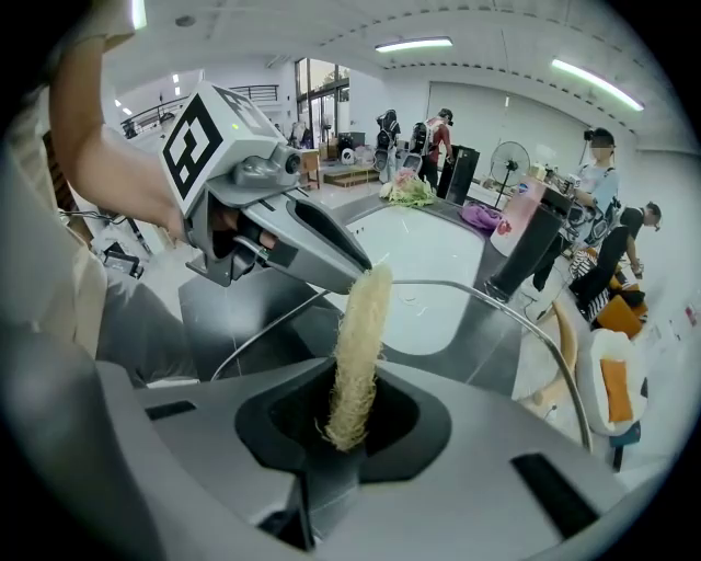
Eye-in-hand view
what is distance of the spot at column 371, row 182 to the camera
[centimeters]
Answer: Roughly 358.4 cm
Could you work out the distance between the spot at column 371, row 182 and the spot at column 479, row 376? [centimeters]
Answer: Roughly 419.4 cm
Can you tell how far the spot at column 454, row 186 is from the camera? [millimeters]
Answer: Roughly 2116 mm
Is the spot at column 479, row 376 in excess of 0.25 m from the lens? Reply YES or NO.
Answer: NO
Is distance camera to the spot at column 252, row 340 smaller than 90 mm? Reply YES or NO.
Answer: NO
